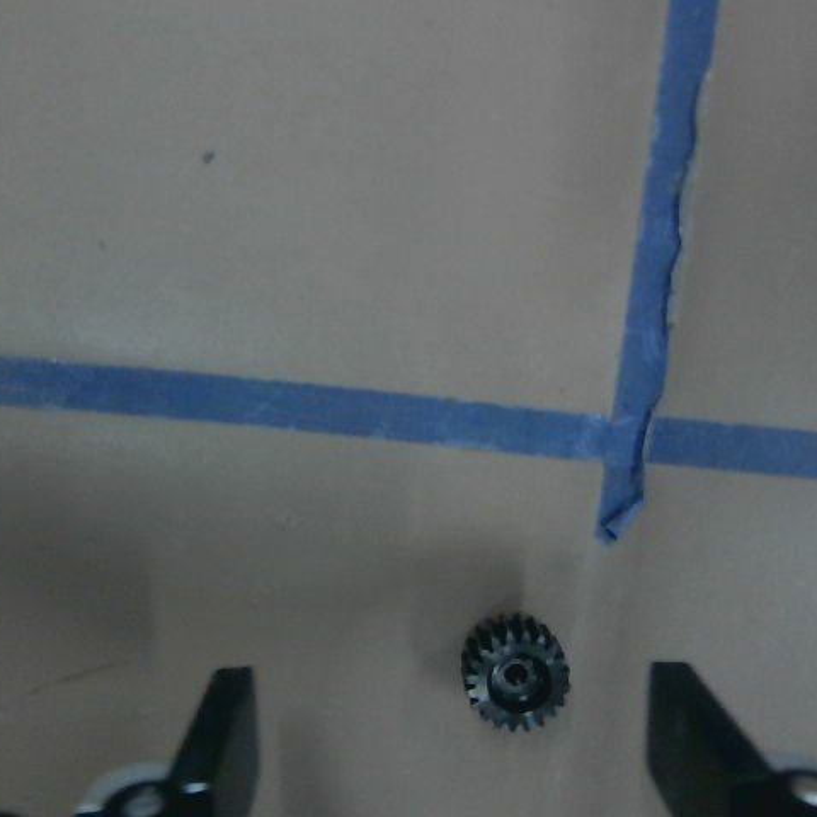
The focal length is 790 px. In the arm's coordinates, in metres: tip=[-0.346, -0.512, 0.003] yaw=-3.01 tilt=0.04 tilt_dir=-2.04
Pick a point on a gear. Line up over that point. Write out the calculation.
Gear: pixel (513, 659)
Where the gripper would land: (443, 670)
Offset right in the picture ≈ 0.013 m
Offset up in the picture ≈ 0.005 m
Picture right, in the arm's axes = (cos(yaw), sin(yaw)) = (cos(-3.01), sin(-3.01)) = (-0.991, -0.131)
Picture up, in the arm's axes = (-sin(yaw), cos(yaw)) = (0.131, -0.991)
Move = offset right × picture right + offset up × picture up = 0.013 × (-0.991, -0.131) + 0.005 × (0.131, -0.991) = (-0.012, -0.007) m
New position = tip + move = (-0.346, -0.512) + (-0.012, -0.007) = (-0.358, -0.519) m
Distance to move = √((-0.012)² + (-0.007)²) = 0.014 m
Lined up before the move (within 0.02 m)? 0.014 < 0.02, so yes
